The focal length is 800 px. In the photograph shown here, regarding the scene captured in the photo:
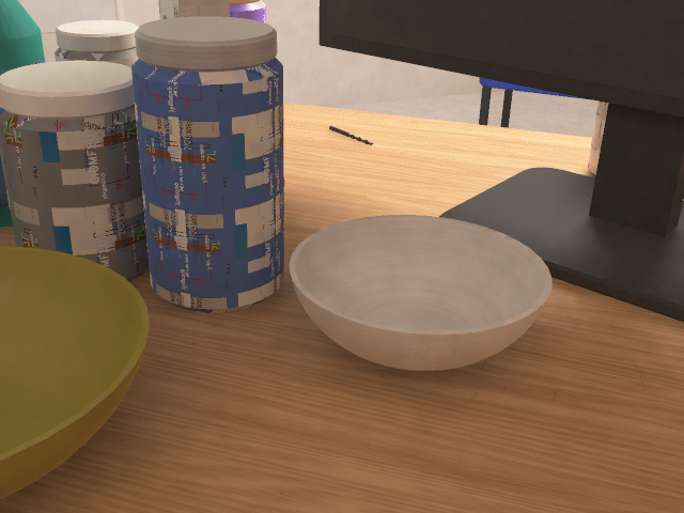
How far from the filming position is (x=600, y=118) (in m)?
0.66

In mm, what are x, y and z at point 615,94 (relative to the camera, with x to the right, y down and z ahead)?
(179, -106, 527)

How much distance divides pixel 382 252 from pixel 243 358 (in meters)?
0.11

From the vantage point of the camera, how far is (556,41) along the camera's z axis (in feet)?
1.77

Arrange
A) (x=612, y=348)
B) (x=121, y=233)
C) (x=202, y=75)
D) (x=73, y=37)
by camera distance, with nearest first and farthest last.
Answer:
(x=202, y=75) → (x=612, y=348) → (x=121, y=233) → (x=73, y=37)

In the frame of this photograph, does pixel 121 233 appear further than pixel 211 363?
Yes

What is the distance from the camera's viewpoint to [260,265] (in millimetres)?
453

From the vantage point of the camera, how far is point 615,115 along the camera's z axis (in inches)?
21.32

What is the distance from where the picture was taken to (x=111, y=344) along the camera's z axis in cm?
37.9

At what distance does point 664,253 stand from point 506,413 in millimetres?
208

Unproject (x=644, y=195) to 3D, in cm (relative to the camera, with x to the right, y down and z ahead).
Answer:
(20.6, -4.2, 54.6)

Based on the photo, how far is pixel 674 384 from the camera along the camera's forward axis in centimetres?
40.8

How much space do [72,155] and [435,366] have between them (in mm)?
226

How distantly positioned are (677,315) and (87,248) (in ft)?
1.12

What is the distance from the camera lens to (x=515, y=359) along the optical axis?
42.5 centimetres

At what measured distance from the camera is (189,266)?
441 mm

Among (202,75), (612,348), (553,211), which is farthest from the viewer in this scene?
(553,211)

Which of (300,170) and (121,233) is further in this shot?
(300,170)

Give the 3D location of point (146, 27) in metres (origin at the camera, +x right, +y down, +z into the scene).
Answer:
(-0.102, -0.120, 0.420)

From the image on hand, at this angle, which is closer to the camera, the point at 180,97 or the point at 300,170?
the point at 180,97

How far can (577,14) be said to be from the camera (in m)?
0.53

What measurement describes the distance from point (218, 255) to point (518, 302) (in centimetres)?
16.5

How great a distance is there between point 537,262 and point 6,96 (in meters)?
0.30
